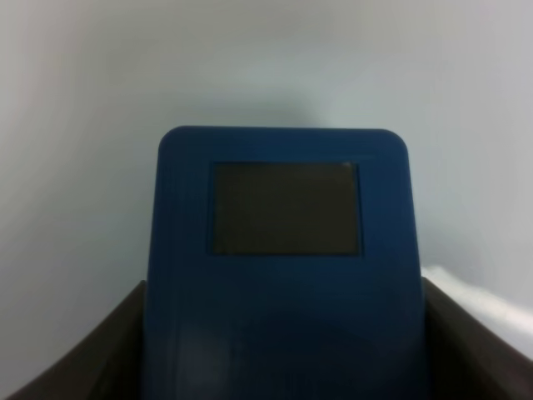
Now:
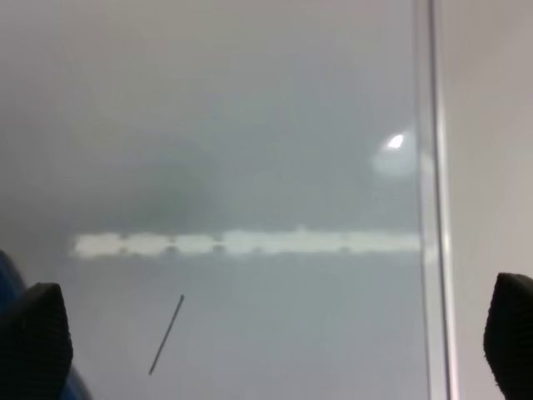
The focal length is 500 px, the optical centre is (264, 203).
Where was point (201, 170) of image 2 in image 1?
out of view
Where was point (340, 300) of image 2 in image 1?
out of view
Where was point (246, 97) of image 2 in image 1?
out of view
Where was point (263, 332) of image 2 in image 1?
out of view
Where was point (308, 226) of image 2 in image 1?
out of view
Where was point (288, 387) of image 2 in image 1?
out of view
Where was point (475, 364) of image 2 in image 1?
out of view
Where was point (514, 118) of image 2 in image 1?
out of view
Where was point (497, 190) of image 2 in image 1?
out of view
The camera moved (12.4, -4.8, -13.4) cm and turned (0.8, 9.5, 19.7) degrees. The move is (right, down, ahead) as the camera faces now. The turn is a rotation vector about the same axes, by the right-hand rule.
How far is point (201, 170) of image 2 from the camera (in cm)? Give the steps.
In image 1: out of view, so can't triangulate
Estimated depth: about 31.0 cm
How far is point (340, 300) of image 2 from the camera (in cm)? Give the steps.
In image 1: out of view, so can't triangulate
Estimated depth: about 29.4 cm
